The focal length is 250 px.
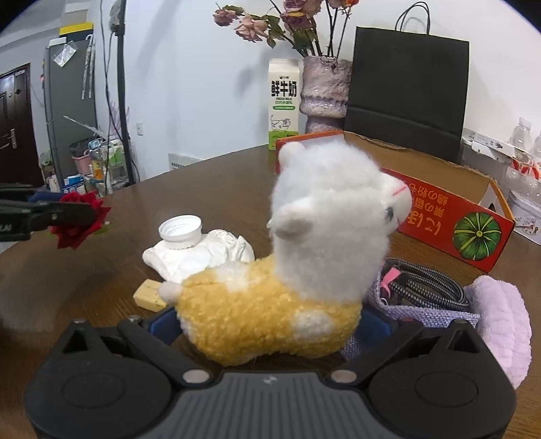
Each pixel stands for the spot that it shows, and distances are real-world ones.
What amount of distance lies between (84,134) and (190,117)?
1.688 m

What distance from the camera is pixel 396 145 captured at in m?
0.425

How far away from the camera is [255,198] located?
0.338m

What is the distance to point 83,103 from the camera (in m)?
1.604

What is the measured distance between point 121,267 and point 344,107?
1.728ft

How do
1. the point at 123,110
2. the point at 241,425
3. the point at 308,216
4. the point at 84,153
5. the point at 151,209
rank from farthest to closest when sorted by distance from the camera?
the point at 84,153 → the point at 123,110 → the point at 151,209 → the point at 308,216 → the point at 241,425

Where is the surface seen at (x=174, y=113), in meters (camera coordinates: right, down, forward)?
(-0.470, -0.627, 1.039)

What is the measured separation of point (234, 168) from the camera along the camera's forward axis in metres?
0.454

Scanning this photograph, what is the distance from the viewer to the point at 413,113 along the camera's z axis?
384 mm

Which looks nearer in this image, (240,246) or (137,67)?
(240,246)

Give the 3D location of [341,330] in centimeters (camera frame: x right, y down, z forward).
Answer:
(3.4, 4.2, 11.3)

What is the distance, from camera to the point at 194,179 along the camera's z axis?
16.07 inches

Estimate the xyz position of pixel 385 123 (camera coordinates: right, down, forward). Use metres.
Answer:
(0.231, -0.244, 0.431)

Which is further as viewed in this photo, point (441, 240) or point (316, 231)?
point (441, 240)

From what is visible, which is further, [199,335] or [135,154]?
[135,154]

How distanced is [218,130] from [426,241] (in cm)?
87.9

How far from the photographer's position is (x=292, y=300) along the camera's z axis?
4.42 inches

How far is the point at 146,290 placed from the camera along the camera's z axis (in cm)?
17.2

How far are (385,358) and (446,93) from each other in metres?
0.493

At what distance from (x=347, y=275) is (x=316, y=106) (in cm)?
50.9

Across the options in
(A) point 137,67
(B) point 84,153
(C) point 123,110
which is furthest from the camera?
(B) point 84,153

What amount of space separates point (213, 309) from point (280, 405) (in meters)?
0.073

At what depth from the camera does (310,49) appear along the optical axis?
1.433ft
